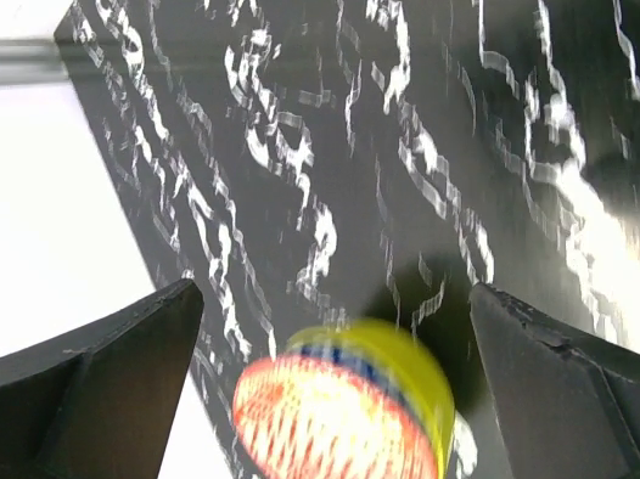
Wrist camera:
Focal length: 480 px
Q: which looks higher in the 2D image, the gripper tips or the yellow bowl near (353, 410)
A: The gripper tips.
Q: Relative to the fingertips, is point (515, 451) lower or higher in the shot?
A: Lower.
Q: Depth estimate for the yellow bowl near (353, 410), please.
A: 21.8 centimetres.
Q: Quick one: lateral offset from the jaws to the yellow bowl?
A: Right 0.7 centimetres.
